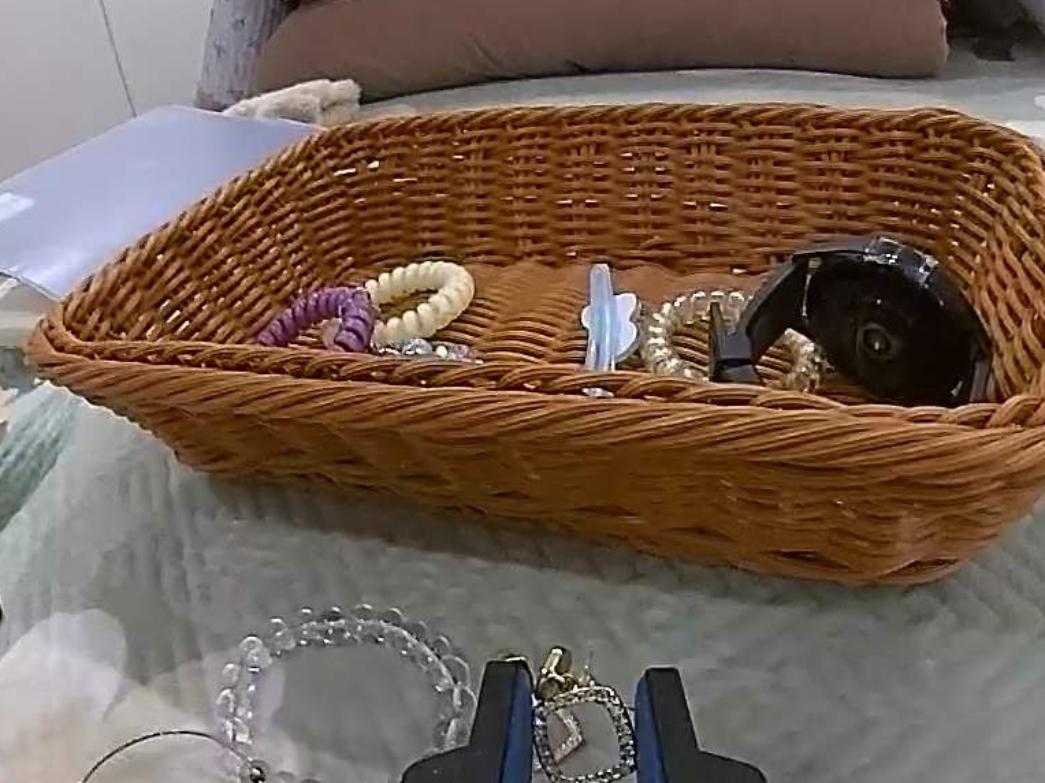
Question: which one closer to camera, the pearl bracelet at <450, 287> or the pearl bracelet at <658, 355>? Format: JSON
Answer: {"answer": "pearl bracelet at <658, 355>"}

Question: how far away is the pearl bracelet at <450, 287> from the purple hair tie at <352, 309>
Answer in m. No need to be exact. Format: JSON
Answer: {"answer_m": 0.03}

